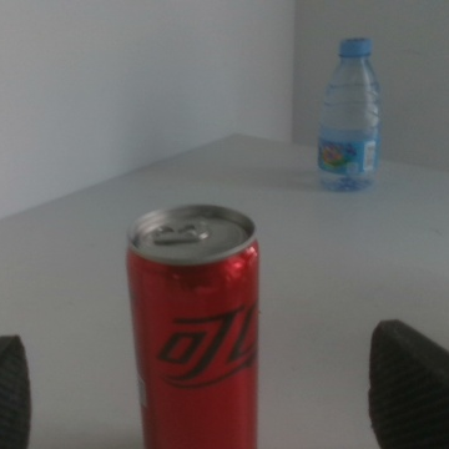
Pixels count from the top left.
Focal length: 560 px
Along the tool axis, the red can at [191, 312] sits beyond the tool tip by 79 millimetres.
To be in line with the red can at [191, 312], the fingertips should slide 1 millimetre left.
